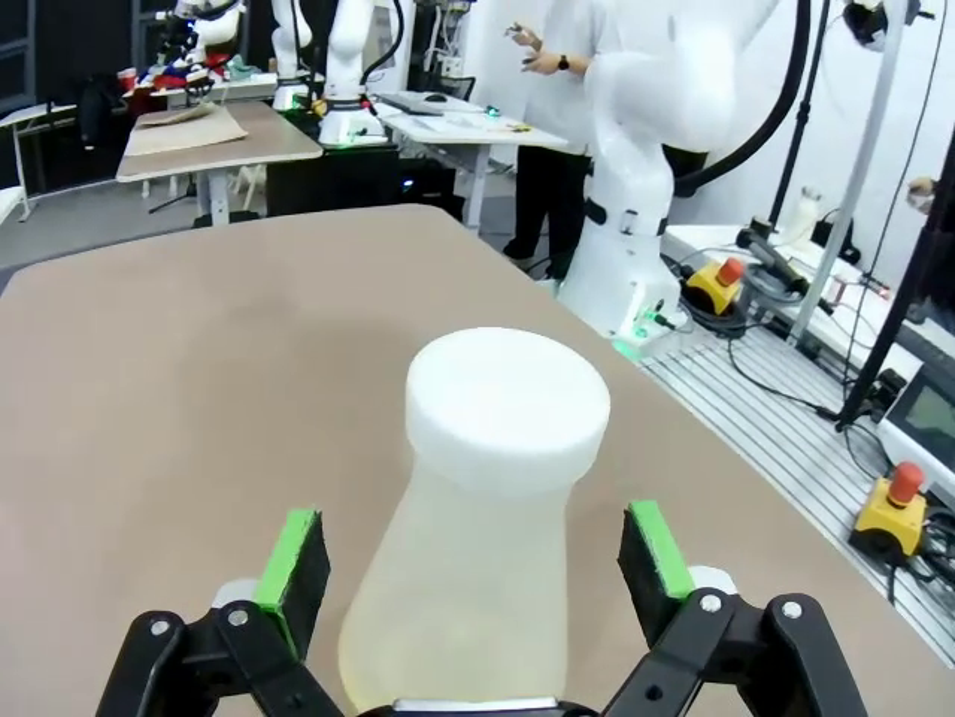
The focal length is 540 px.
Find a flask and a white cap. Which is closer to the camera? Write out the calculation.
Flask: pixel (455, 616), depth ~ 14.3 cm
White cap: pixel (509, 407), depth ~ 11.9 cm
Depths: 11.9 < 14.3
Answer: white cap
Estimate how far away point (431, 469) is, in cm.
12.4
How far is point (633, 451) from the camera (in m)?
0.372
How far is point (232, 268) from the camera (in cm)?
52.8
